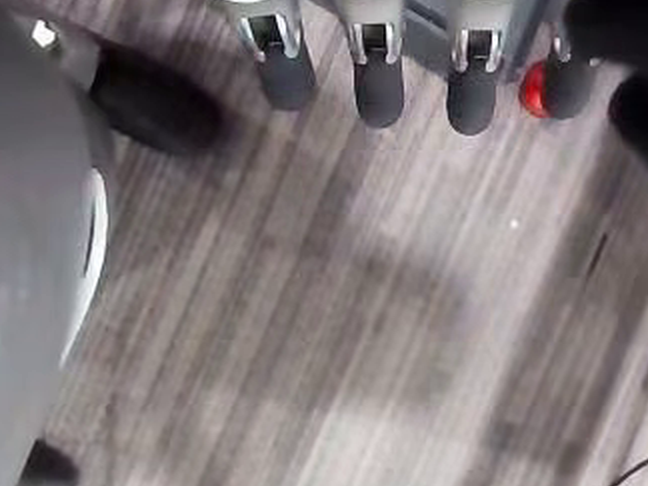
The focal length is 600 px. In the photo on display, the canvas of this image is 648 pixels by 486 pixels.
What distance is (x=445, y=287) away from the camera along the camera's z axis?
61.3cm

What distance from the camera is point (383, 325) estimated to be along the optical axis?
607mm

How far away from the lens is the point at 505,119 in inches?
23.50

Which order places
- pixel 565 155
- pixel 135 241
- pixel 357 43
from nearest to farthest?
pixel 357 43
pixel 135 241
pixel 565 155

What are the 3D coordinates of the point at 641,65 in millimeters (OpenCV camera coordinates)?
(32, -18, 58)

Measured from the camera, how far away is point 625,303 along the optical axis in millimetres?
664

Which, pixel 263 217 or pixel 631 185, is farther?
pixel 631 185

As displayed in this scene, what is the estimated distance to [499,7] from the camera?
0.451ft

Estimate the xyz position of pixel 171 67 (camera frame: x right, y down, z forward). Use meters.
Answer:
(-0.120, -0.143, 0.538)

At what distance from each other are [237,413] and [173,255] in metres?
0.16

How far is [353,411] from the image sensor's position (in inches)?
24.28

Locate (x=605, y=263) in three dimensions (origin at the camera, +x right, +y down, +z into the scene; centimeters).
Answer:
(31.9, 2.2, 64.9)

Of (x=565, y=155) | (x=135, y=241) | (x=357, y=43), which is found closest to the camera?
(x=357, y=43)

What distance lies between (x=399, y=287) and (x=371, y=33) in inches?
18.29

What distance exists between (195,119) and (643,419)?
0.62 metres

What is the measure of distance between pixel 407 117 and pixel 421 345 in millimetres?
230

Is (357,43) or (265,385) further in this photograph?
(265,385)

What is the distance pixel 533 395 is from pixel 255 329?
324 millimetres

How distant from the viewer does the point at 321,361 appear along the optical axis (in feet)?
1.97

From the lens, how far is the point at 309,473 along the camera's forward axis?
619mm

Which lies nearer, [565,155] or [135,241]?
[135,241]

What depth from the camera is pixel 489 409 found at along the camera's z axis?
652 mm

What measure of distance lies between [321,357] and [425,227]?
0.16 m
